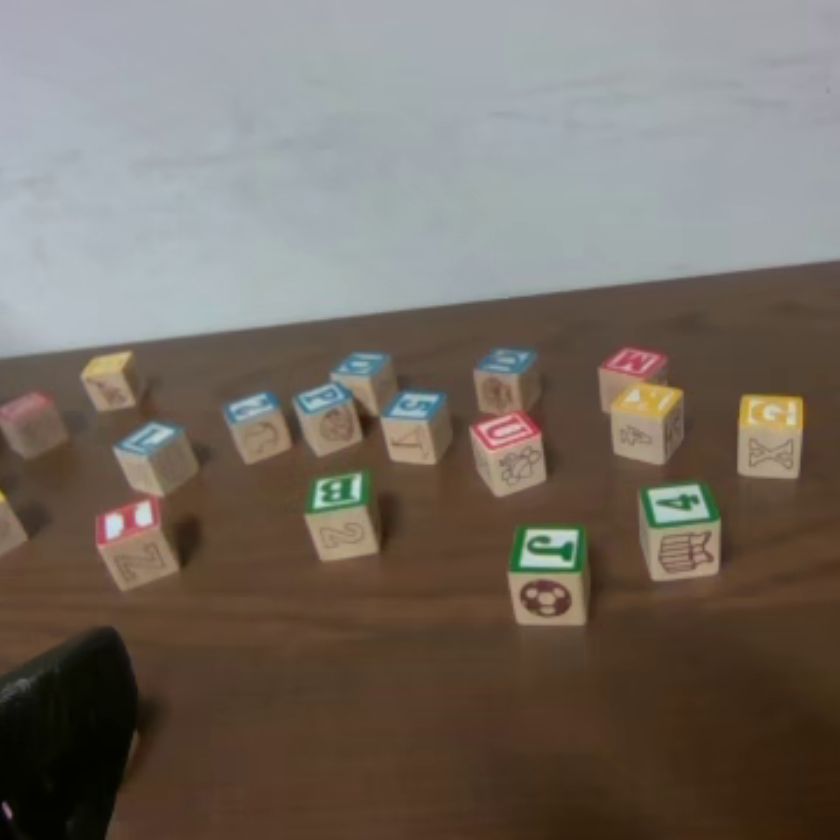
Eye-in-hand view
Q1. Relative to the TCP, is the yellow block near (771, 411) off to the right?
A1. yep

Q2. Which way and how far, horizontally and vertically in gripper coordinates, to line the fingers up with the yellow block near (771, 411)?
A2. The gripper should go 0.133 meters to the right and 0.083 meters down.

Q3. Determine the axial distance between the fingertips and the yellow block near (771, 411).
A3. Roughly 0.273 meters ahead of the tips.

